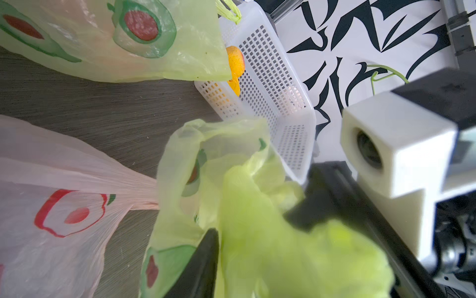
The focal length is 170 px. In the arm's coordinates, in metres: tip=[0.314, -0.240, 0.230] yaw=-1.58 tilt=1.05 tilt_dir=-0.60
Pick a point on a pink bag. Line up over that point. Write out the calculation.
Pink bag: at (64, 206)
Spot straight below the gripper: (140, 218)
Gap right in the picture ≈ -0.079 m
Gap up in the picture ≈ 0.015 m
Picture right, in the arm's axes = (cos(yaw), sin(yaw)) = (cos(-1.58), sin(-1.58)) = (-0.009, -1.000)
Picture up, in the arm's axes = (-sin(yaw), cos(yaw)) = (1.000, -0.009)
Move = gap right * picture right + gap up * picture up = -0.079 * (-0.009, -1.000) + 0.015 * (1.000, -0.009) = (0.016, 0.079) m
Goal = tip + move = (0.314, -0.240) + (0.016, 0.079) = (0.330, -0.161) m
Length of the move = sqrt(0.016^2 + 0.079^2) = 0.081 m
Already lined up (within 0.02 m)? 0.081 >= 0.02, so no
